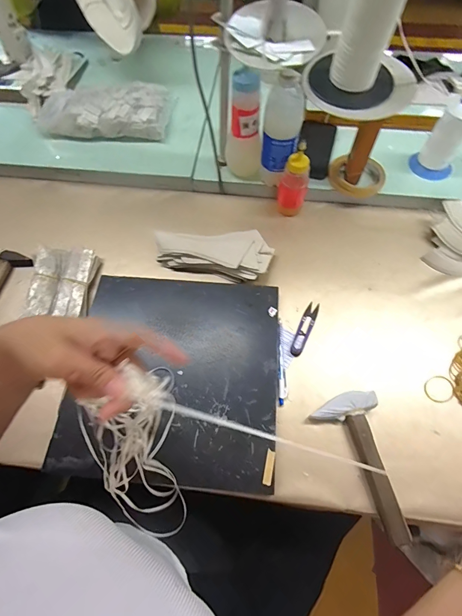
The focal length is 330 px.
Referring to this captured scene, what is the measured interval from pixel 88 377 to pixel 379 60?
0.434 m

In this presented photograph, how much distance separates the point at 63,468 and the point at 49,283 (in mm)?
290

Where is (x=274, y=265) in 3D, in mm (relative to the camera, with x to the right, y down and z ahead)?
(77, -75, 591)

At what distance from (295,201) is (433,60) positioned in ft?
2.036

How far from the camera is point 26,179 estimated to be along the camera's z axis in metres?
0.692

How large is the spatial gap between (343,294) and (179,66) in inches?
31.61

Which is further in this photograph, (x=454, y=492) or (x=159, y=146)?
(x=159, y=146)

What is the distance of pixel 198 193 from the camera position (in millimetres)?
672

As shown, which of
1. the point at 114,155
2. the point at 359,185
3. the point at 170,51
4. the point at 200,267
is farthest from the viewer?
the point at 170,51

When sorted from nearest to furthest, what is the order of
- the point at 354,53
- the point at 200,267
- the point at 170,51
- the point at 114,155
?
the point at 354,53 → the point at 200,267 → the point at 114,155 → the point at 170,51

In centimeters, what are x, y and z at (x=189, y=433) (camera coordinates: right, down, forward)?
(-5.6, 17.1, 45.1)

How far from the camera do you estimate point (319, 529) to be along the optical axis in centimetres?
56.1

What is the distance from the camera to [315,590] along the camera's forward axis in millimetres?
539

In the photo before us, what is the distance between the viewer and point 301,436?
1.538 ft

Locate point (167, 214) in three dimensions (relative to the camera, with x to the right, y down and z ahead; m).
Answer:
(-0.126, -0.184, 0.657)

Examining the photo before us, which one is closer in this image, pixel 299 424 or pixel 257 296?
pixel 299 424

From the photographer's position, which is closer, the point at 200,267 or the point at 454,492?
the point at 454,492

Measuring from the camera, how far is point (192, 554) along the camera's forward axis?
1.364 ft

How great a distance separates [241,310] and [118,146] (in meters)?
0.457

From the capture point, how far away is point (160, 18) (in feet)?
3.186

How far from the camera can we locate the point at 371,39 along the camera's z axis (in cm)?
33.9

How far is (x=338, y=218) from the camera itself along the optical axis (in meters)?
0.642

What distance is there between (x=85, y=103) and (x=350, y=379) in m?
0.731
